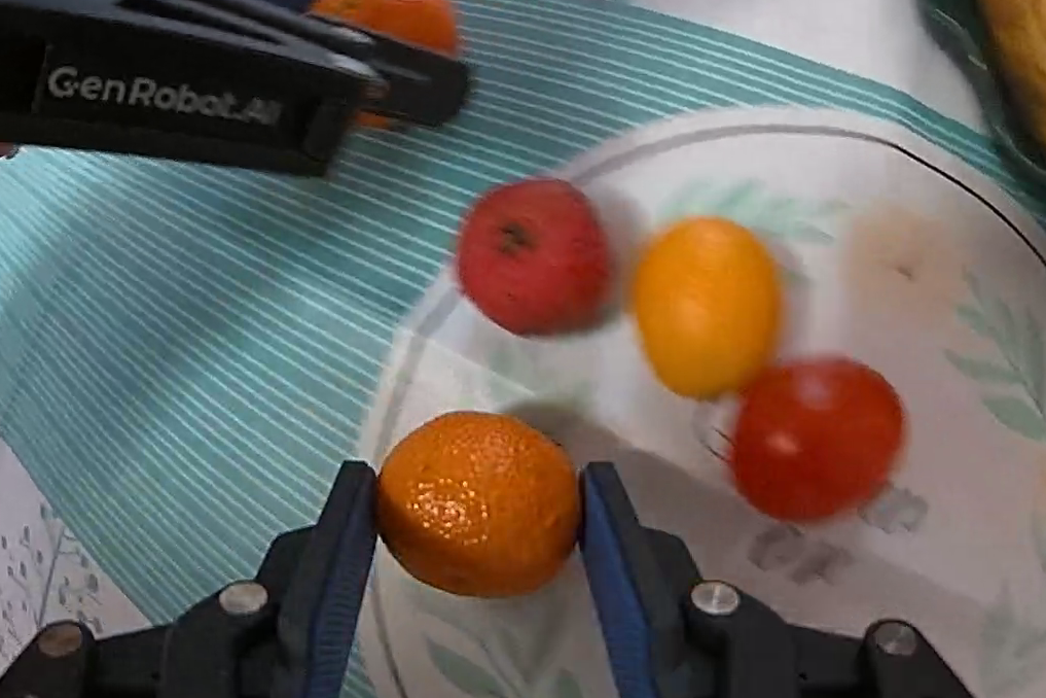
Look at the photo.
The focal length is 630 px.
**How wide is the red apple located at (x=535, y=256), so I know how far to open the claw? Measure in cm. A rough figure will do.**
3 cm

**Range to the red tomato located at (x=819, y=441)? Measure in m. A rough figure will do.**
0.10 m

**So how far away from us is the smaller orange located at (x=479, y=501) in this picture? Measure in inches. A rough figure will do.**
4 in

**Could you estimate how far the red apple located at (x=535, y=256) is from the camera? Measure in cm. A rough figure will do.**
12 cm

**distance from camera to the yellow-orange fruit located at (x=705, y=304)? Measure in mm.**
109 mm

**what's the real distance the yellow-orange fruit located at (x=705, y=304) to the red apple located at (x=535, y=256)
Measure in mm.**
34 mm

